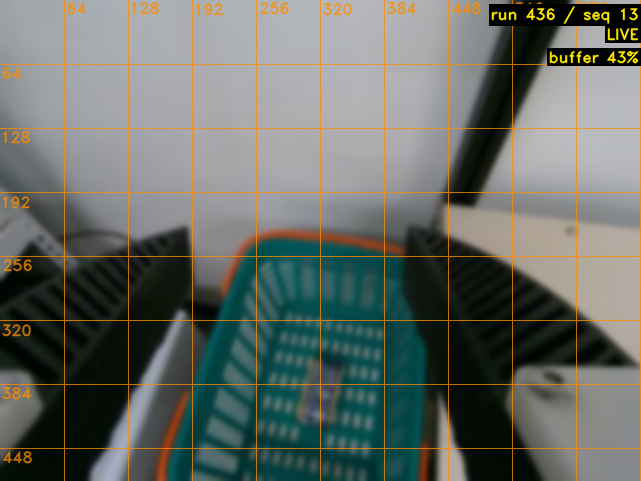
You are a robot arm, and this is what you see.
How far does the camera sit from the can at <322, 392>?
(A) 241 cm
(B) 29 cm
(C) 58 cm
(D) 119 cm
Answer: C
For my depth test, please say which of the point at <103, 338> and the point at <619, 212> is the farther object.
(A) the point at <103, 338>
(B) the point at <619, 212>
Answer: B
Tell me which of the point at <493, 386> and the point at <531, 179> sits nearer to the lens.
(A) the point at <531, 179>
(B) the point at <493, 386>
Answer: B
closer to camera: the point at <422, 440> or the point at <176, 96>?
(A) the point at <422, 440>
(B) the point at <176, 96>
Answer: A
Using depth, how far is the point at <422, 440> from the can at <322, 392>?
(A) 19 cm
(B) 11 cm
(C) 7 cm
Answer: A
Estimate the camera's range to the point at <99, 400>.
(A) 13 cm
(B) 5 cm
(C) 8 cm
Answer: C
